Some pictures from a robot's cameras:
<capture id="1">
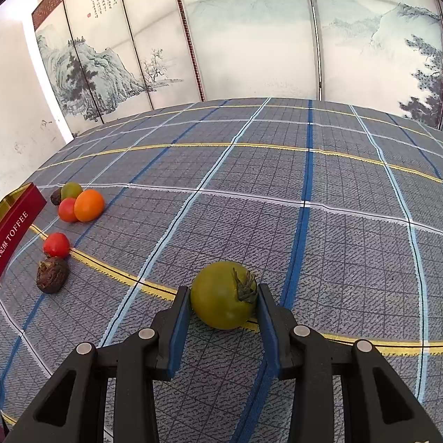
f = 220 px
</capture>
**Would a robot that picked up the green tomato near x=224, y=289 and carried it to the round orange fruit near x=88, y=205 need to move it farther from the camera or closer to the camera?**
farther

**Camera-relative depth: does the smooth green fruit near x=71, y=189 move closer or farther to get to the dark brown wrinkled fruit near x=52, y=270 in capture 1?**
closer

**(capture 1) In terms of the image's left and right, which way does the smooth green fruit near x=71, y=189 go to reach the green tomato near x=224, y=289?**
right

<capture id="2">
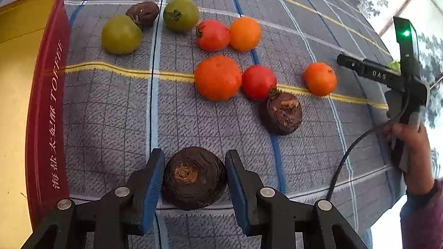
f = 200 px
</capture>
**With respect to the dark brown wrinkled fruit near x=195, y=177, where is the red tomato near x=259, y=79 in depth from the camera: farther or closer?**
farther

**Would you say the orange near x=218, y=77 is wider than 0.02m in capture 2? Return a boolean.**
true

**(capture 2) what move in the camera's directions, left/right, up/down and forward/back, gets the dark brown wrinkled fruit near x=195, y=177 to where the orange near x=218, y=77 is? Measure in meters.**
0.017m to the right, 0.059m up, 0.039m forward

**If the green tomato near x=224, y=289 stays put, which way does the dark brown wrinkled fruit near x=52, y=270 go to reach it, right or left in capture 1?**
right

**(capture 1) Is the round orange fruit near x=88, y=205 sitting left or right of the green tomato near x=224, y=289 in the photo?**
left

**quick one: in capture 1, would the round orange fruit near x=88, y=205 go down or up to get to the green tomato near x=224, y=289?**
down

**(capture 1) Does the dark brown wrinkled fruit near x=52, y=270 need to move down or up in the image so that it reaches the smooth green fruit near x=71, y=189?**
up

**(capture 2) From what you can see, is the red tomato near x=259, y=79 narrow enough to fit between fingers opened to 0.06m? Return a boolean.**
true

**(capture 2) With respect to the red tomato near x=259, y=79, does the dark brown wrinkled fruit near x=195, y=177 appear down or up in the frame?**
down

